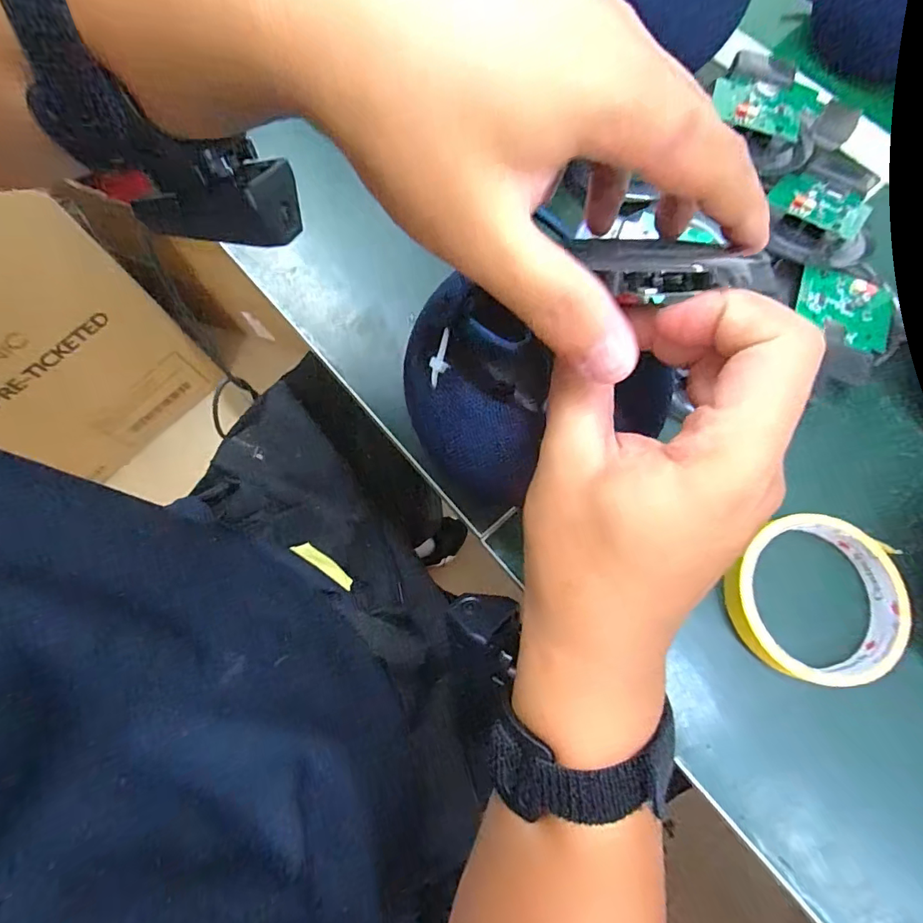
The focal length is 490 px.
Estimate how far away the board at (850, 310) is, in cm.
30.5
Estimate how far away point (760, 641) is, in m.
0.25
